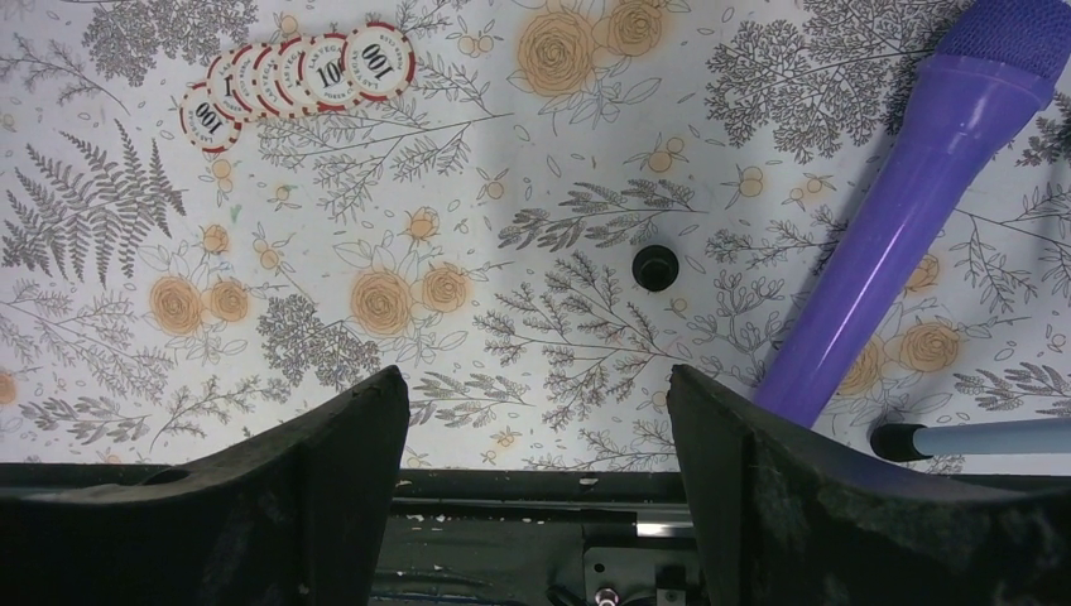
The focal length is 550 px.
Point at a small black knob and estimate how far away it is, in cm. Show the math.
Position in the image: (656, 268)
Edges: (656, 245), (656, 291)
Size in the image = 291 - 245 = 46 px
True size ≈ 2.4 cm
Distance = focal length · true size / size in the image = 550 · 2.4 / 46 = 28.7 cm
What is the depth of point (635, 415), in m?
0.31
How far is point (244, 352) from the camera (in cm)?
35.5
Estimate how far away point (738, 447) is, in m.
0.10
